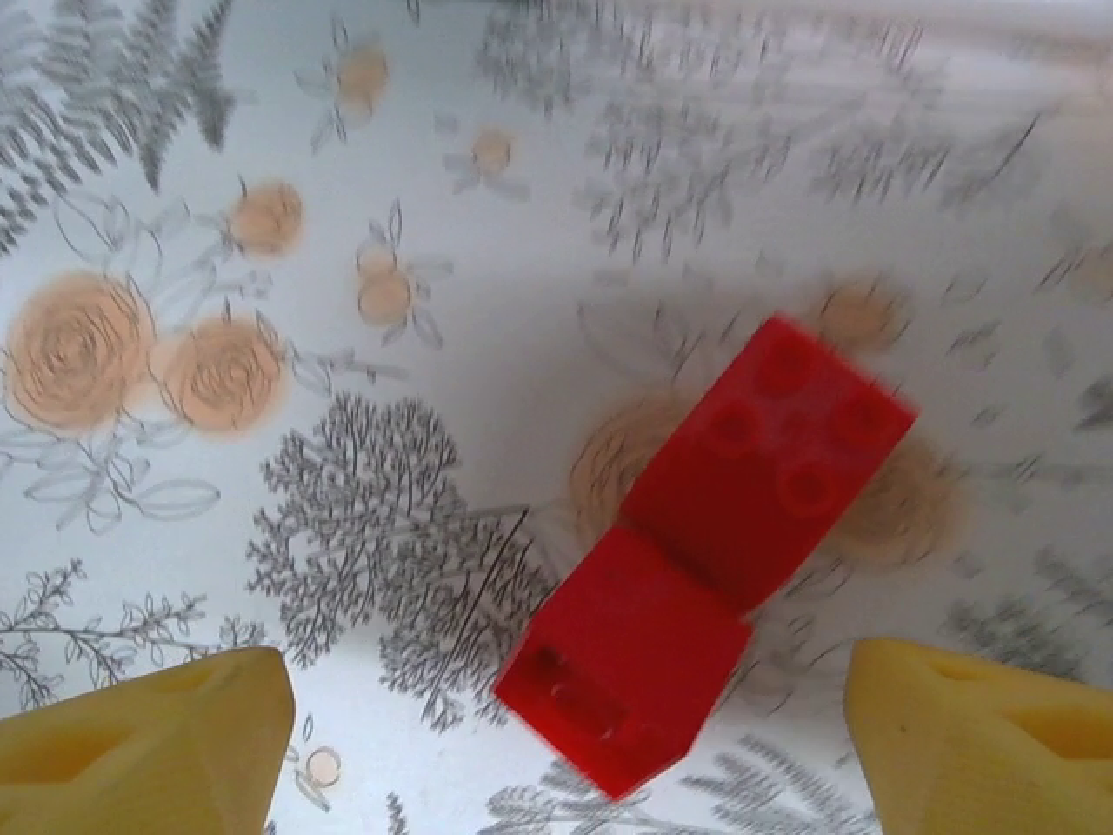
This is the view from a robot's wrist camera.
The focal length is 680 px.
From the lens, the red lego at (623, 661) is about 113 millimeters away.
The estimated width of the red lego at (623, 661) is 32 millimeters.
